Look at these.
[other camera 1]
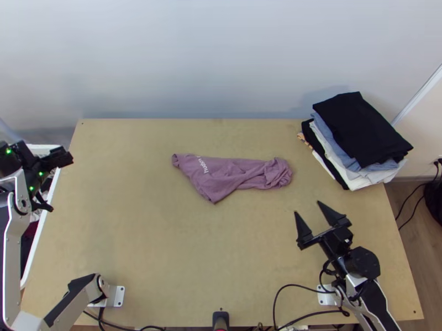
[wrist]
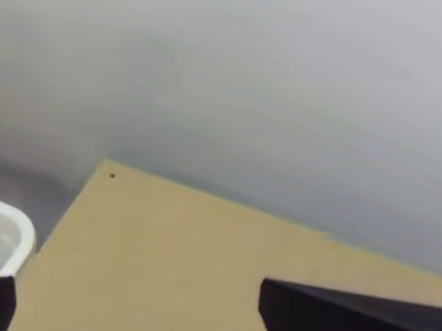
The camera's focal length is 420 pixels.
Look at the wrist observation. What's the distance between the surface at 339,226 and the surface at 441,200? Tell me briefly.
~0.170m
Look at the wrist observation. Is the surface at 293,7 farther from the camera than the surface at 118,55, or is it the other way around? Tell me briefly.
The surface at 118,55, by depth.
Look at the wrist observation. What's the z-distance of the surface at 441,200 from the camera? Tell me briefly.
0.570m, roughly.
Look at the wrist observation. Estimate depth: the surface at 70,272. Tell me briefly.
It's 0.405m away.
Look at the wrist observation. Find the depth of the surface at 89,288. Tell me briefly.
0.397m, roughly.
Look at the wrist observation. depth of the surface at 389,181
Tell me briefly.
0.571m.
